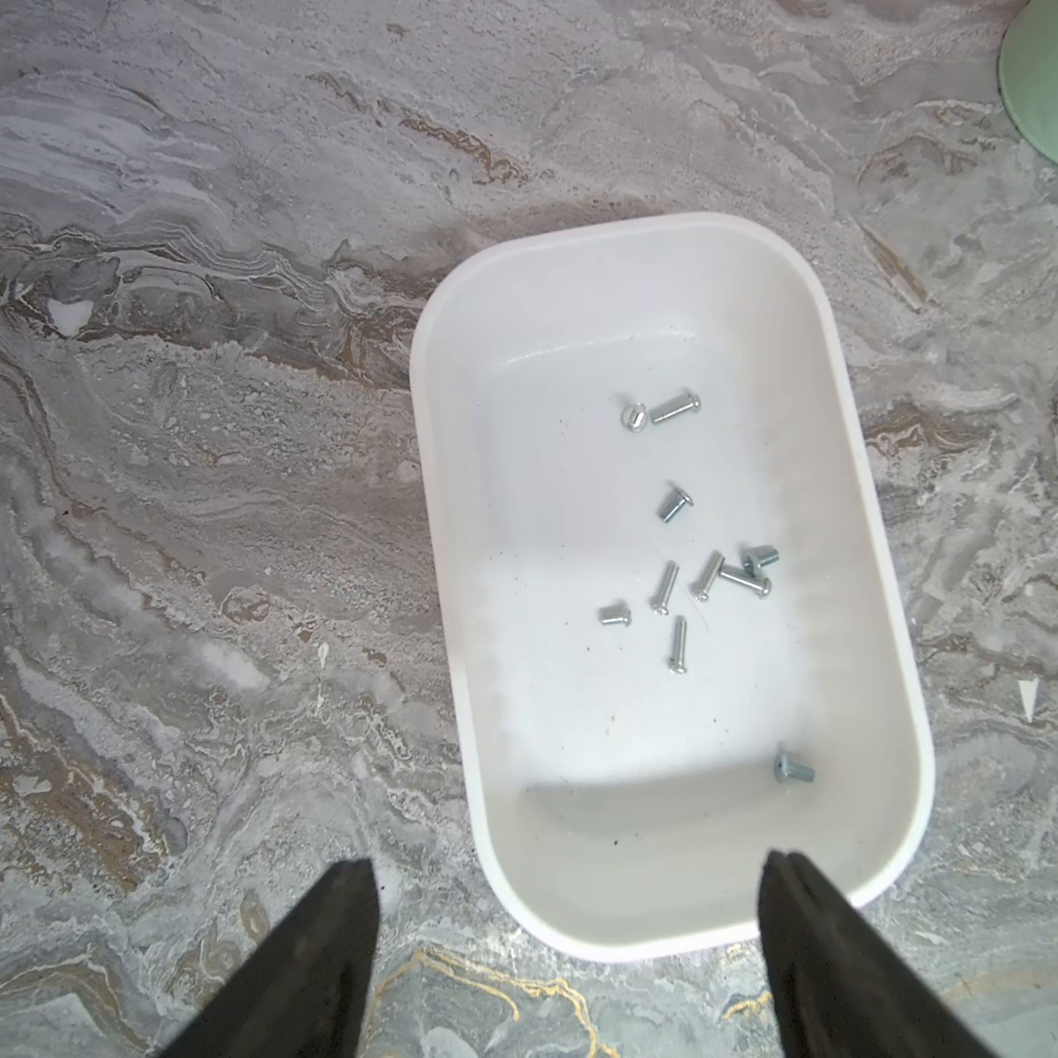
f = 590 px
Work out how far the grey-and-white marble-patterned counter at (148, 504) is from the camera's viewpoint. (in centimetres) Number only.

27.1

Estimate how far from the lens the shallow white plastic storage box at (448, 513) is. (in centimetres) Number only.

21.2

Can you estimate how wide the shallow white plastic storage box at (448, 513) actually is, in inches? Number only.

6.3

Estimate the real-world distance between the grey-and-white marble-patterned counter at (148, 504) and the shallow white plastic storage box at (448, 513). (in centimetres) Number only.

16.0

